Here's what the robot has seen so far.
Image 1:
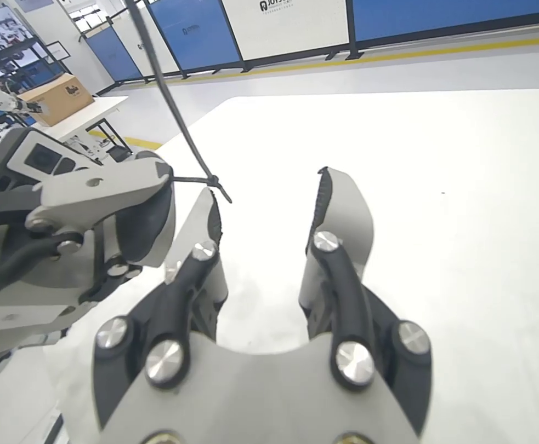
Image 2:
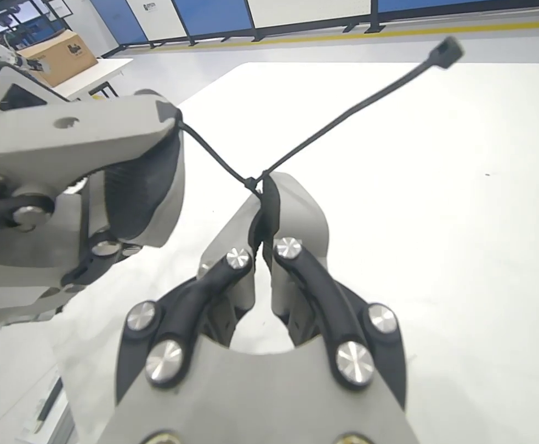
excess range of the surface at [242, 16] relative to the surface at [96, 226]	8.0 feet
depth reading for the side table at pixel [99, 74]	4.1 feet
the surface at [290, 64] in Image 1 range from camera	7.9 feet
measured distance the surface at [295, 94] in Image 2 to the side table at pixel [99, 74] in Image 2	4.6 feet
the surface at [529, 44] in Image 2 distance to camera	4.0 feet
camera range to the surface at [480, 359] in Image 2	0.5 feet
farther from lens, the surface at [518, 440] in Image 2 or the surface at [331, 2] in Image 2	the surface at [331, 2] in Image 2
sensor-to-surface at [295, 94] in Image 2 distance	1.3 feet
